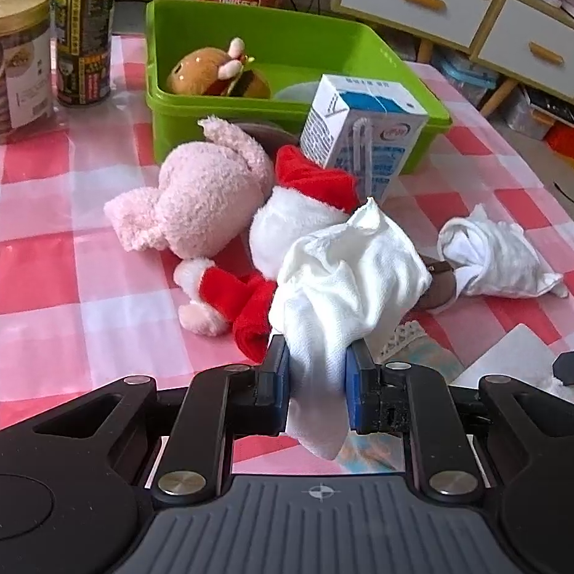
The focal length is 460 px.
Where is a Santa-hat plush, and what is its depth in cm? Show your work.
Pixel: (309, 199)
Opposite edges: (270, 278), (323, 168)
Span in pixels = √((323 − 270)² + (278 − 168)²) = 122 px
True span ≈ 6.4 cm
Depth = focal length × true span ÷ span in pixels = 460 × 6.4 ÷ 122 = 24.1 cm
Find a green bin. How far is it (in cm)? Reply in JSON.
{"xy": [295, 48], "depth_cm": 48.6}
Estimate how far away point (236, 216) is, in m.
0.257
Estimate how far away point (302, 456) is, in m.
0.216
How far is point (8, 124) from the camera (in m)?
0.291
